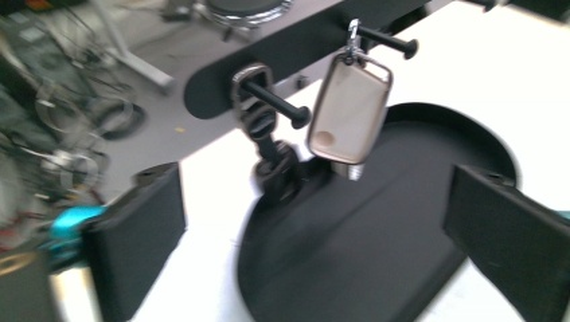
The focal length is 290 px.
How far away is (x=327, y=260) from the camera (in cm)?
25.5

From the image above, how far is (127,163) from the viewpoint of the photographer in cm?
115.4

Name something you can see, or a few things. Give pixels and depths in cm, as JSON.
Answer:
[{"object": "key fob", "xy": [348, 112], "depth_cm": 17.3}, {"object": "black rack", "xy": [269, 51], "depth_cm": 13.1}]

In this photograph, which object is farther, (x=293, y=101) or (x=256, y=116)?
(x=293, y=101)

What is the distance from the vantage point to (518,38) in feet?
1.494

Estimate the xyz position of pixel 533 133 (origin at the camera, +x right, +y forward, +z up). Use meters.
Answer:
(0.288, 0.336, 0.032)

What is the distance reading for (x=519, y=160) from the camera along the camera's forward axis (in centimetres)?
31.3

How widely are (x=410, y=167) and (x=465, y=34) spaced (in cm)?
30.7

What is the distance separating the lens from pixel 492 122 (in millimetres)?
348

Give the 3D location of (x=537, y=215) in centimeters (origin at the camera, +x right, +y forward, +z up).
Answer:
(5.7, 6.6, -1.2)

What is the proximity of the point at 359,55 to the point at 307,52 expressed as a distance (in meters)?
0.031

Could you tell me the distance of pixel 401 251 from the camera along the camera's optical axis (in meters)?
0.257

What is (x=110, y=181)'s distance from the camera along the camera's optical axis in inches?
43.34

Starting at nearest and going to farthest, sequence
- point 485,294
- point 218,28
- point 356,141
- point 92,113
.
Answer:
point 356,141 → point 485,294 → point 92,113 → point 218,28

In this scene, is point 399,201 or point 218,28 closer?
point 399,201

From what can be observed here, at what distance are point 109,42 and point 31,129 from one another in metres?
0.781

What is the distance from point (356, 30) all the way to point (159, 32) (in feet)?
6.344

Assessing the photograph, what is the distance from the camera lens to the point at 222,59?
0.119 meters
